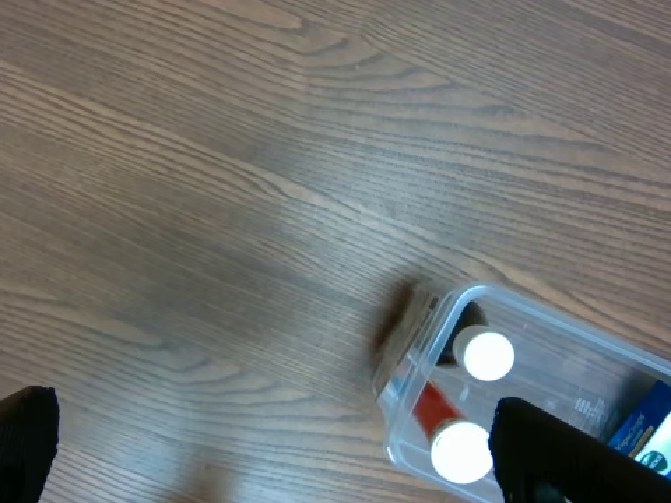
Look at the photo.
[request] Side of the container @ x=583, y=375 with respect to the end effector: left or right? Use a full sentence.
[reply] With respect to the fingers, the container @ x=583, y=375 is located on the right.
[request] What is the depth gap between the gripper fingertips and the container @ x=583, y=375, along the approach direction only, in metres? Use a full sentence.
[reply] Depth-wise, along the approach, the container @ x=583, y=375 lies in front of the fingers by 0.229m.
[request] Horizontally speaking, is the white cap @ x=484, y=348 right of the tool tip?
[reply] Yes
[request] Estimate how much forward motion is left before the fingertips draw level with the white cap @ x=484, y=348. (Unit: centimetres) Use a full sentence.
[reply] To be level with the white cap @ x=484, y=348, the gripper must still advance 14.2cm.
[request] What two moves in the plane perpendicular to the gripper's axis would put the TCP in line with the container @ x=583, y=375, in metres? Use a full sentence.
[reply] The alignment correction needed for the container @ x=583, y=375 in the gripper frame is 0.265m to the right and 0.191m down.
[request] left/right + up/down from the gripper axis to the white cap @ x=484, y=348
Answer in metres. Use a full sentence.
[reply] To center the white cap @ x=484, y=348 on the tool axis, the gripper moves 0.123m to the right and 0.094m down.
